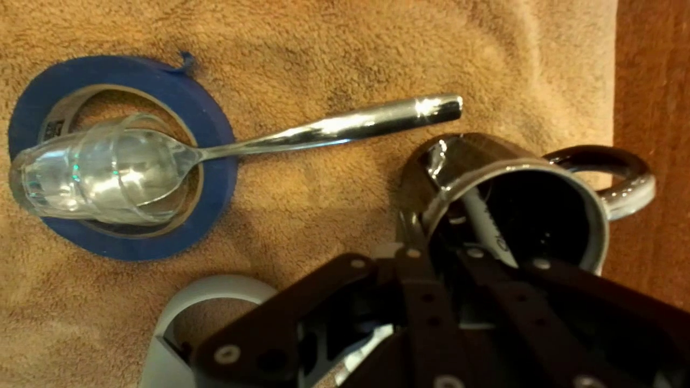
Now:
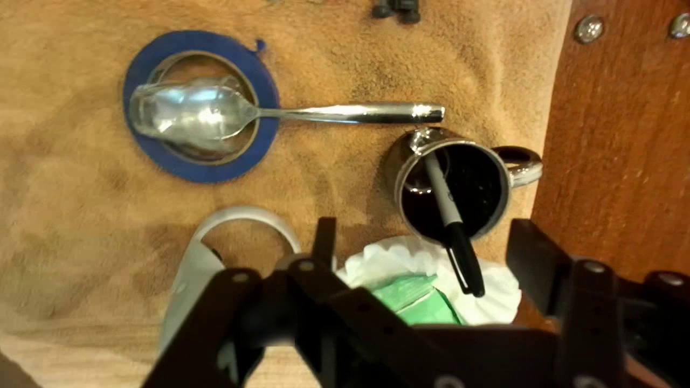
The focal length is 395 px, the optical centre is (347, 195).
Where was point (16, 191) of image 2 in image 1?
out of view
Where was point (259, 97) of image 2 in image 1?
[194, 133]
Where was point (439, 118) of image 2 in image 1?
[455, 113]
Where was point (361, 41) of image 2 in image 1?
[326, 26]
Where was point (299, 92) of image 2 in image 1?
[254, 114]
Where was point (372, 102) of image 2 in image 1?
[358, 109]
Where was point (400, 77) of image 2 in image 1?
[390, 67]
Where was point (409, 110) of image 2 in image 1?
[411, 109]
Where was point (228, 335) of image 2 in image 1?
on the gripper
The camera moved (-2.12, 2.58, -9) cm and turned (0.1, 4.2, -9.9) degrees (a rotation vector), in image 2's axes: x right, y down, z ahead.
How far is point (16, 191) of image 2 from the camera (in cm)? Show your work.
In image 1: out of view, so can't triangulate
Estimated depth ~ 31.9 cm
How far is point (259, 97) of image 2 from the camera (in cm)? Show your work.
In image 1: (194, 133)
Lens distortion: small
With the camera's turn undone = (194, 133) rotated by (-0.1, -4.2, 9.9) degrees = (173, 103)
Disparity in x = 173 - 259 = -86 px
Pixels from centre = 173 - 347 = -174 px
Depth = (focal length * move right - pixels from centre * move ahead) / disparity = (395 * (-2.12) - (-174) * (-9)) / (-86) = (-837.4 - 1566) / (-86) = -2403.4 / (-86) = 27.9 cm
